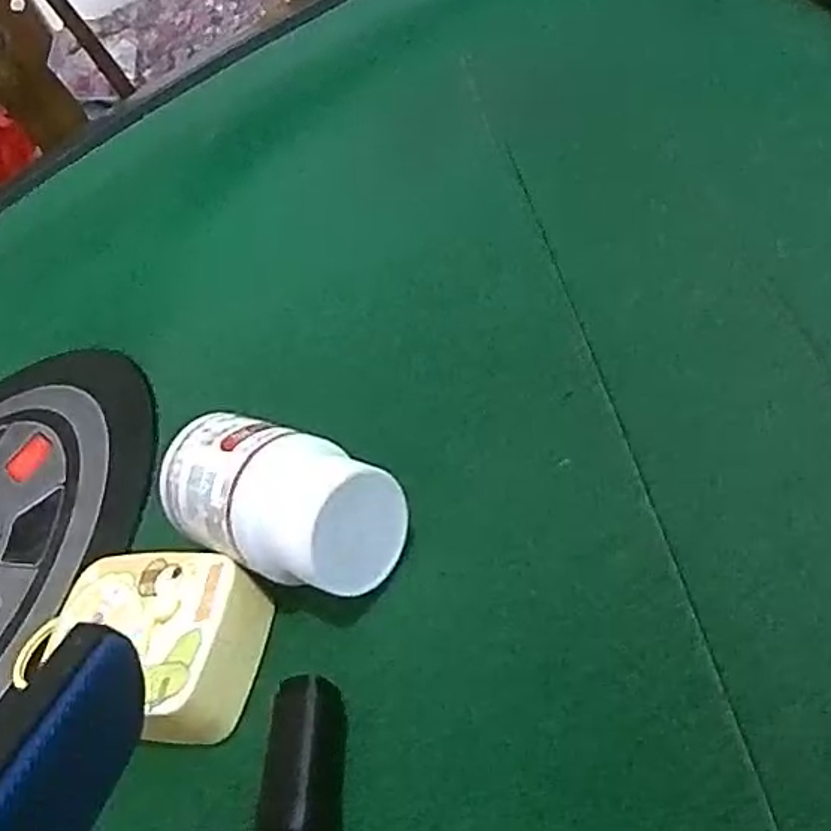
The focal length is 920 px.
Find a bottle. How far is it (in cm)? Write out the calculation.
Pixel: (287, 502)
Endpoints: (261, 577), (304, 432)
Size in the image = √((304 − 261)² + (577 − 432)²) = 151 px
Actual size ≈ 3.4 cm
Distance = focal length × actual size ÷ size in the image = 920 × 3.4 ÷ 151 = 20.7 cm
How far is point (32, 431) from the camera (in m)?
0.331
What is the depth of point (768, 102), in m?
0.283
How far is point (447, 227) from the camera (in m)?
0.306
